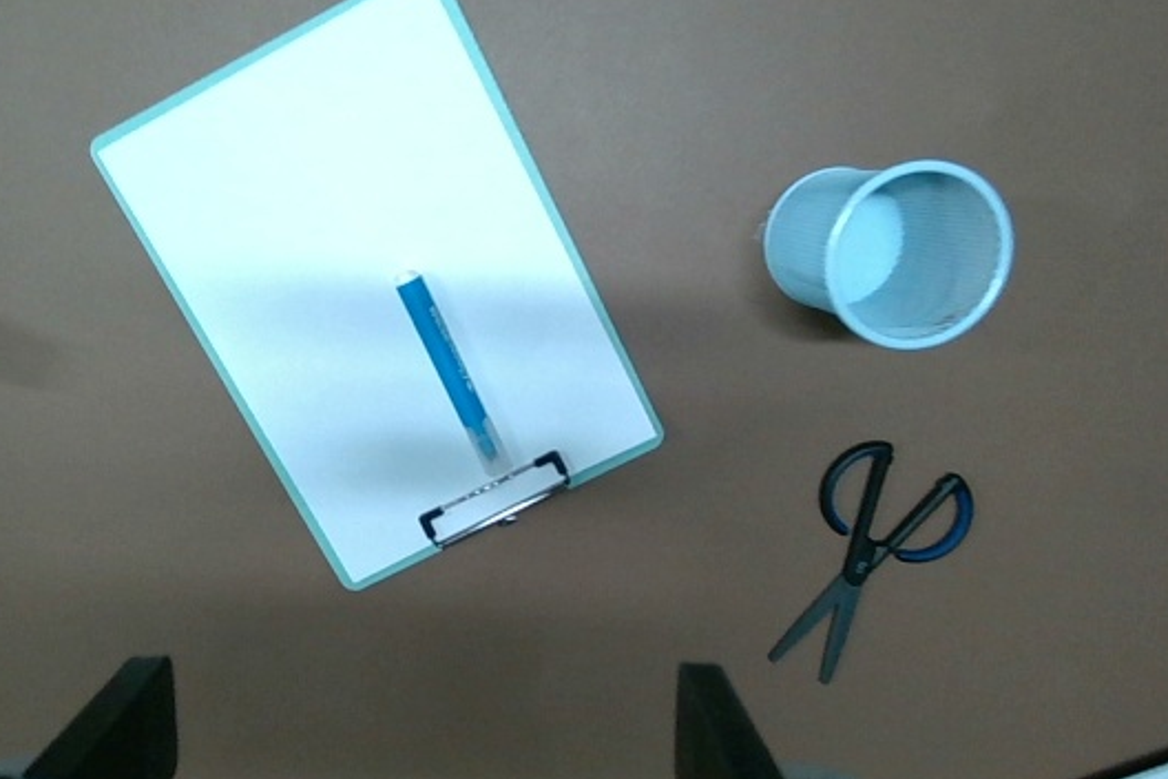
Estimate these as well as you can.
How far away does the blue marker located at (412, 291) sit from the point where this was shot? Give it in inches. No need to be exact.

19 inches

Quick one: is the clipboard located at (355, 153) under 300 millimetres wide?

Yes

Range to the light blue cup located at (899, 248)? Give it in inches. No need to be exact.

19 inches

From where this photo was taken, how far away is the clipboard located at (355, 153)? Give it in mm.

485 millimetres

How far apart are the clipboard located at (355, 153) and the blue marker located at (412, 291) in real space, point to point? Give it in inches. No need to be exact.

3 inches

